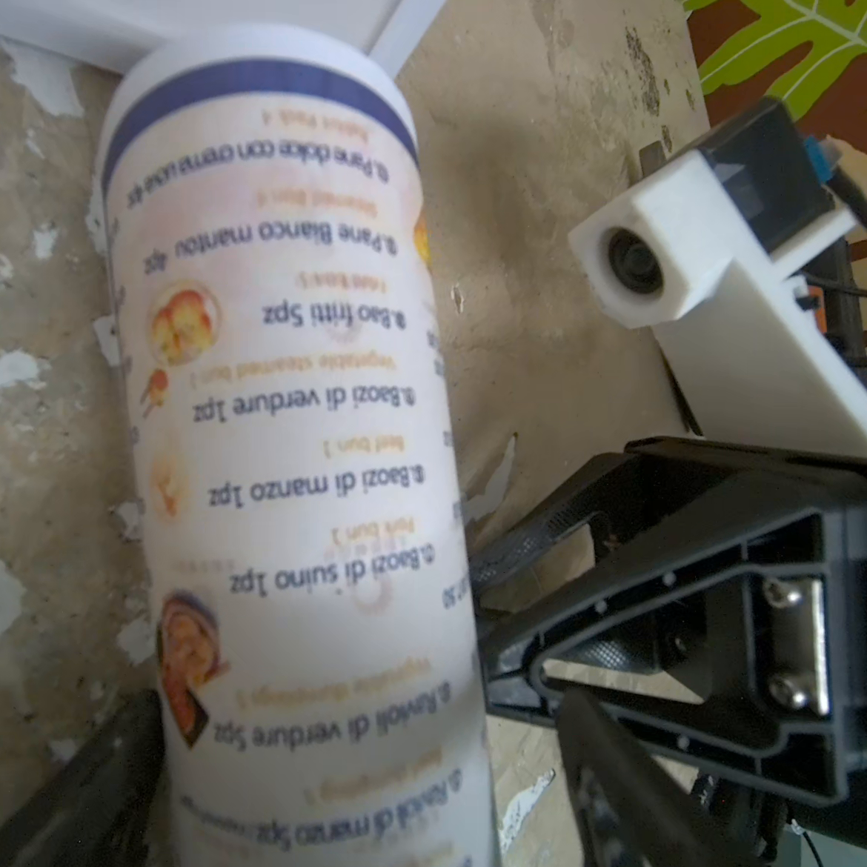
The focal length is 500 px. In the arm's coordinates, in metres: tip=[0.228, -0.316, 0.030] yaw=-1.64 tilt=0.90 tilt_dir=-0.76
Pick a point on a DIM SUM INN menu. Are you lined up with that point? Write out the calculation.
DIM SUM INN menu: at (269, 245)
Spot straight below the gripper: (368, 721)
Error right in the image ≈ -0.031 m
Error up in the image ≈ 0.075 m
Image right, in the arm's axes = (cos(yaw), sin(yaw)) = (cos(-1.64), sin(-1.64)) = (-0.069, -0.998)
Image up, in the arm's axes = (-sin(yaw), cos(yaw)) = (0.998, -0.069)
Move = error right × image right + error up × image up = -0.031 × (-0.069, -0.998) + 0.075 × (0.998, -0.069) = (0.077, 0.026) m
Target = tip + move = (0.228, -0.316) + (0.077, 0.026) = (0.305, -0.290) m
Distance to move = √(0.077² + 0.026²) = 0.081 m
Lined up (within 0.02 m)? 0.081 ≥ 0.02, so no
